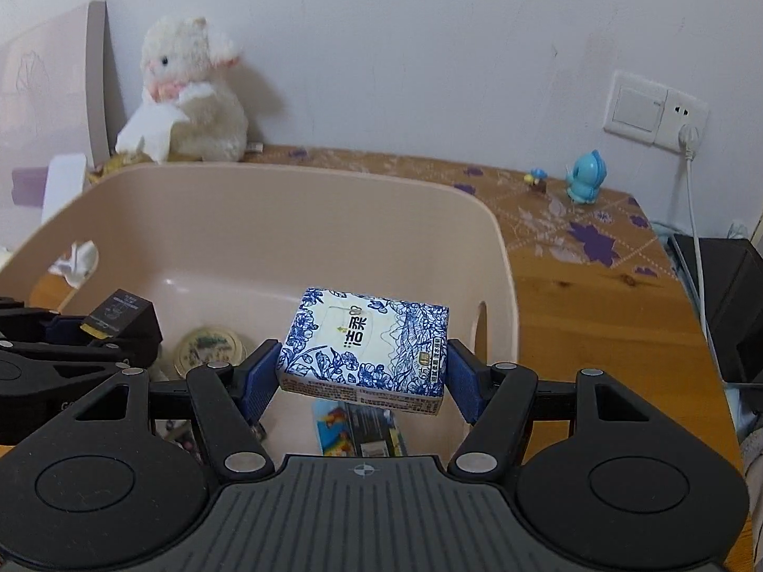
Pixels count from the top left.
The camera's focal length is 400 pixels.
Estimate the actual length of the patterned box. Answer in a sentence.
At its longest, the patterned box measures roughly 5.5 cm.
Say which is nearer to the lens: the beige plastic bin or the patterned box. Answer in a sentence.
In the depth comparison of the beige plastic bin and the patterned box, the closer one is the patterned box.
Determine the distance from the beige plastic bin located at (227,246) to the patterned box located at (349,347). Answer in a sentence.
The estimated distance from the patterned box located at (349,347) to the beige plastic bin located at (227,246) is 20.7 cm.
